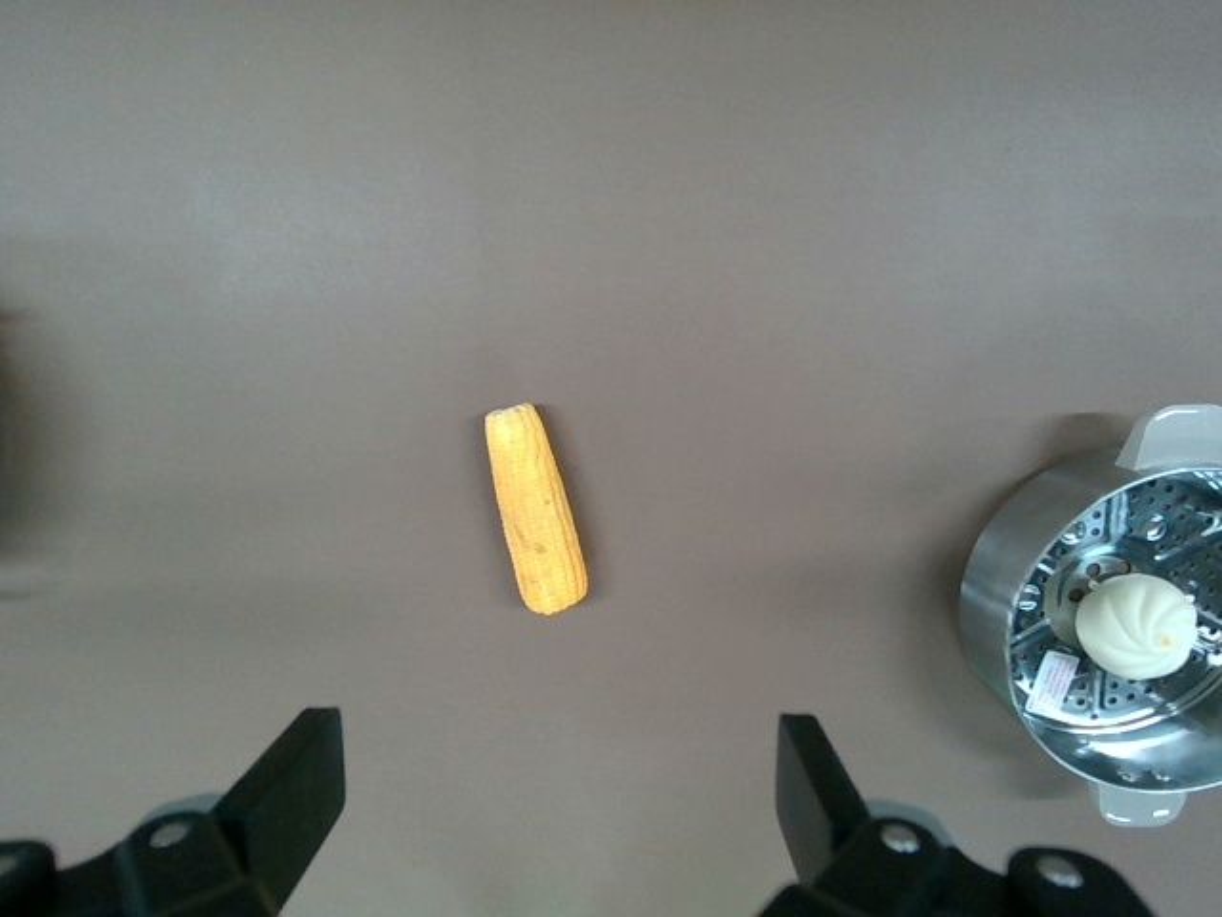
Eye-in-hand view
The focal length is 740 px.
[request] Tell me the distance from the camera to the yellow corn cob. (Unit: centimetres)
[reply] about 52.2 cm
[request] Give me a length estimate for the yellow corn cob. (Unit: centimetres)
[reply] about 15.2 cm
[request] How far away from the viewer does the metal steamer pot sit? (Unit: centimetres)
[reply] about 55.2 cm
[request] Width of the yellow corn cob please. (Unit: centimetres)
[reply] about 4.9 cm
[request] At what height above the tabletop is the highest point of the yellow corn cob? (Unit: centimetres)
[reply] about 5.0 cm
